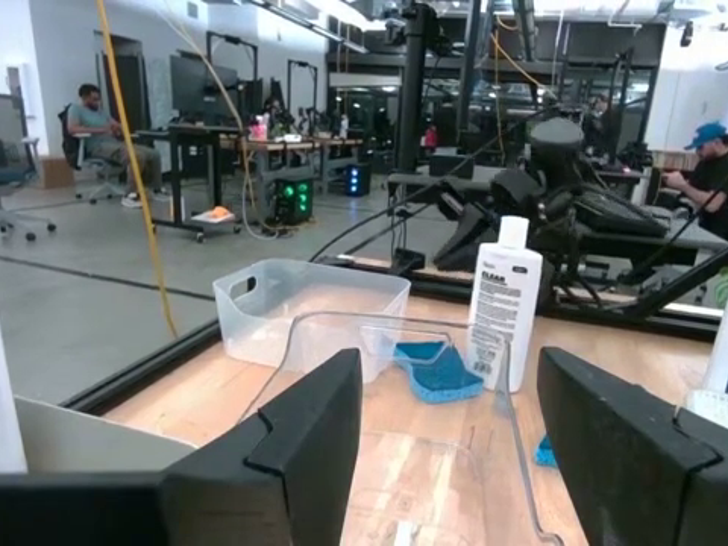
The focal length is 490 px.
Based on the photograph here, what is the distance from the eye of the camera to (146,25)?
187.52 inches

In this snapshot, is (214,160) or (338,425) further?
(214,160)

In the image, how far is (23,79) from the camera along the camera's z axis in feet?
15.332

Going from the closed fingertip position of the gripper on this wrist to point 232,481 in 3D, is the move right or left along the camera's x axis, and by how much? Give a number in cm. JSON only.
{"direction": "left", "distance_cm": 3.1}

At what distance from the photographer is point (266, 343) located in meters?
0.527

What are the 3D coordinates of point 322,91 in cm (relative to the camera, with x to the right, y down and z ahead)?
(-43.3, -191.8, 526.0)

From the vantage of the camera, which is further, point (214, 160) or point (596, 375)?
point (214, 160)

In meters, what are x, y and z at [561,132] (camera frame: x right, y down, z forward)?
(0.228, -0.162, 0.550)

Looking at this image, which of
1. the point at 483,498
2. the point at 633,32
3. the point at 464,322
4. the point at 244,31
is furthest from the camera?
the point at 244,31

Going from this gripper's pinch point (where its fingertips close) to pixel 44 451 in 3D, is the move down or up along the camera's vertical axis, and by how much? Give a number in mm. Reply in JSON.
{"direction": "down", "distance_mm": 88}

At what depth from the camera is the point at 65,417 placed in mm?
298

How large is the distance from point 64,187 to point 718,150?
5631mm

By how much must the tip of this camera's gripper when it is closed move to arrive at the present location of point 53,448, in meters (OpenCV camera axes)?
(-0.204, 0.085, 0.198)

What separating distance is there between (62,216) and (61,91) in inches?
45.88

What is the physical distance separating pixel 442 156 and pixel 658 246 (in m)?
0.542

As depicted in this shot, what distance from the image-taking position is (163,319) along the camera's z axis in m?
2.719

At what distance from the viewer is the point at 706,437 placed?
2.40 inches

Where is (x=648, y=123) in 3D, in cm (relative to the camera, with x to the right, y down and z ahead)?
(275.2, -144.8, 454.4)

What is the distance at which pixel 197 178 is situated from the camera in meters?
4.920

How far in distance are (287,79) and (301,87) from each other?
0.563 feet

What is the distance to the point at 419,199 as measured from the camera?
1.216m

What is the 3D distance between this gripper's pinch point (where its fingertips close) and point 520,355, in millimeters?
405

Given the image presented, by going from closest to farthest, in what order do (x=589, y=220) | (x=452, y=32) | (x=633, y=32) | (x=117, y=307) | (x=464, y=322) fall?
(x=464, y=322) → (x=589, y=220) → (x=452, y=32) → (x=117, y=307) → (x=633, y=32)

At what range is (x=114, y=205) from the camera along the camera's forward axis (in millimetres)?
5359

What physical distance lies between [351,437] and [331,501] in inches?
0.54

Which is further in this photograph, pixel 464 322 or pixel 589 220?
pixel 589 220

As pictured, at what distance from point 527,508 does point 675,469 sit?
0.328m
